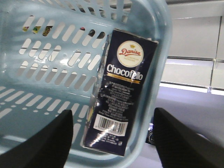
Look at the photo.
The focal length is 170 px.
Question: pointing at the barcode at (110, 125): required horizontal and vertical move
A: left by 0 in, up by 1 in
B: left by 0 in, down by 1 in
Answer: B

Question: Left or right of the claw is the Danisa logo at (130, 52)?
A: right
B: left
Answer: A

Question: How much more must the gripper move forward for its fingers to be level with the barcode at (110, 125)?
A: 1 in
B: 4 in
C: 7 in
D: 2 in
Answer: A

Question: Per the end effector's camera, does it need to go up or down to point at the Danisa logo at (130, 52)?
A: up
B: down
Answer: A

